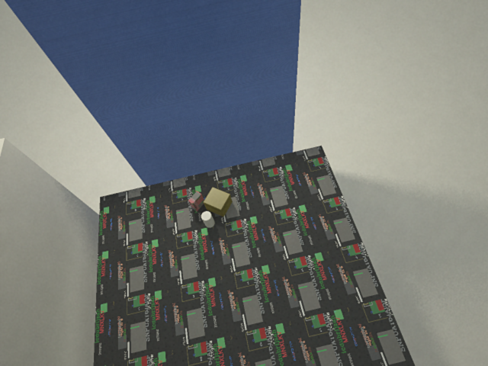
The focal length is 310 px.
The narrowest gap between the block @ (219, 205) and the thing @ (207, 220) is 2.3 centimetres.
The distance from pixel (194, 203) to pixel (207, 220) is 8.3 centimetres.
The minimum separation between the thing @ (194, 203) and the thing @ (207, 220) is 5.0 centimetres.
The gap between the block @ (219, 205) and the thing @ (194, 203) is 2.0 centimetres.
